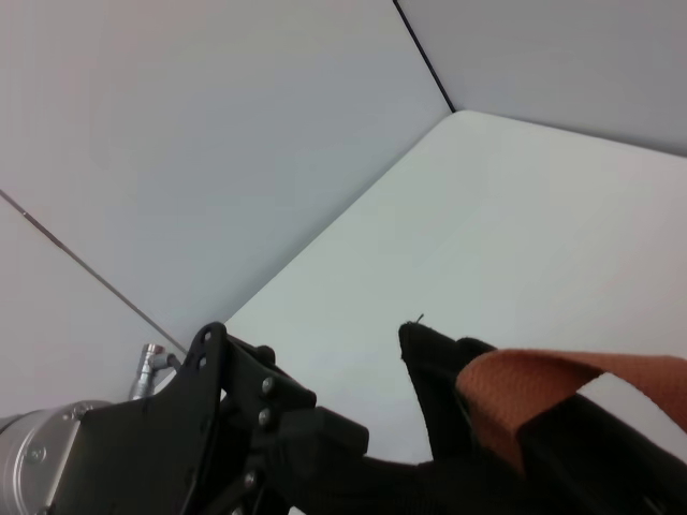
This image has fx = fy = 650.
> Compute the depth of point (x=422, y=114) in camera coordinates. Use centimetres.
78.9 centimeters.
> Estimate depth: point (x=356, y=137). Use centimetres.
75.3 centimeters.
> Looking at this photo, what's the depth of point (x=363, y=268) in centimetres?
65.3 centimeters.
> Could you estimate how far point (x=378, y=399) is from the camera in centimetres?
51.5 centimeters.
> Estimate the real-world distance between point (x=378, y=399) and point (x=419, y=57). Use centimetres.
42.8 centimeters.
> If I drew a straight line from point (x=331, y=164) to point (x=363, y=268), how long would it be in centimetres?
15.5 centimeters.
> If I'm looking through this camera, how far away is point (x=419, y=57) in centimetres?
75.9 centimeters.
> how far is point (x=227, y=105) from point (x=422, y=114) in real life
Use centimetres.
24.9 centimeters.
